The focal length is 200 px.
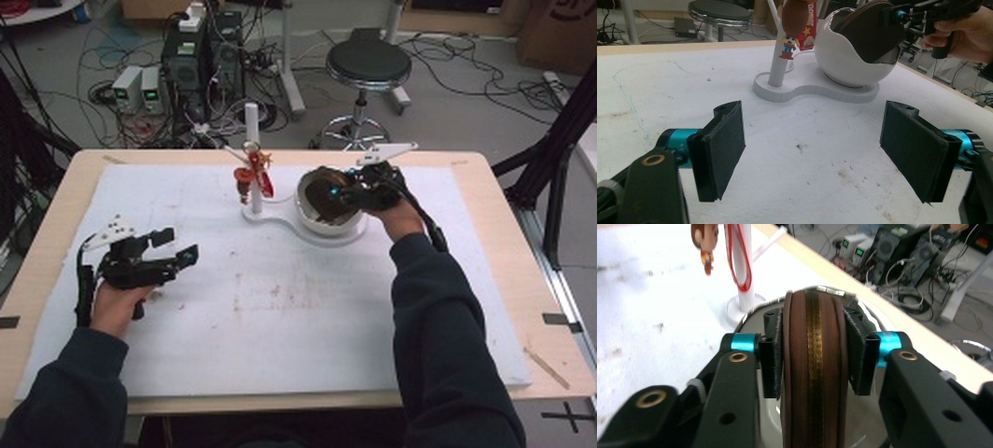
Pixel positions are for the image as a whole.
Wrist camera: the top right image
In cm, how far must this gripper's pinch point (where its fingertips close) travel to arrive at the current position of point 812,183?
9.1

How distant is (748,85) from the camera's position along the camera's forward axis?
0.946ft

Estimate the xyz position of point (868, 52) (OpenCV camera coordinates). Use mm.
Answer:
(111, -91, 306)

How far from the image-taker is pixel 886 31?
291mm

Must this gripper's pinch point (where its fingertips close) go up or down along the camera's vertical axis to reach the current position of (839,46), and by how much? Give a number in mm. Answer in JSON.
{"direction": "up", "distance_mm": 100}

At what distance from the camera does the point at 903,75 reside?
50.9 centimetres

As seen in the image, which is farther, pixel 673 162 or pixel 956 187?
pixel 956 187

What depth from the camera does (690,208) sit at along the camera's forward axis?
0.141 metres

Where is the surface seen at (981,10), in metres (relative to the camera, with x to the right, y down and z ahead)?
(0.243, -0.132, 0.264)

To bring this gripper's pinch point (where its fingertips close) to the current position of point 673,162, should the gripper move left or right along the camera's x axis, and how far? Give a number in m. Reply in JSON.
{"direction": "left", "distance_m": 0.046}

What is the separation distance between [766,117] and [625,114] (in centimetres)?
13.8

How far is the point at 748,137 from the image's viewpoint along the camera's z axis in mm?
209

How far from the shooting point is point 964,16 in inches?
10.49

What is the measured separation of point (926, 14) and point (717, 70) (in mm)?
298

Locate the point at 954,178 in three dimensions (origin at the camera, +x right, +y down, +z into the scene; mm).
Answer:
(191, 79, 241)

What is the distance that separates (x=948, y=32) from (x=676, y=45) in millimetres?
425

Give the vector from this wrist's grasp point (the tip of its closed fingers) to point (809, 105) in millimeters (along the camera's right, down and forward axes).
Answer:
(11, -17, 175)

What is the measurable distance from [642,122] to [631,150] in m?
0.036

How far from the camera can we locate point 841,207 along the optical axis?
0.564 ft

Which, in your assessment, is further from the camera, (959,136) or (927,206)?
(927,206)

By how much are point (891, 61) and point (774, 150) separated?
0.231 meters

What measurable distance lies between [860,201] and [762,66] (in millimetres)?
256

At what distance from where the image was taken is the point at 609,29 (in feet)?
4.863

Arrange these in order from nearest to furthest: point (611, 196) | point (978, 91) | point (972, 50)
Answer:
point (611, 196), point (972, 50), point (978, 91)

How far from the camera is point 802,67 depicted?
0.355m

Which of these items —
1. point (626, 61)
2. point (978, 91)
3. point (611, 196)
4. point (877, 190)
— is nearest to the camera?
point (611, 196)

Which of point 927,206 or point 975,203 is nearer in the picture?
point 975,203
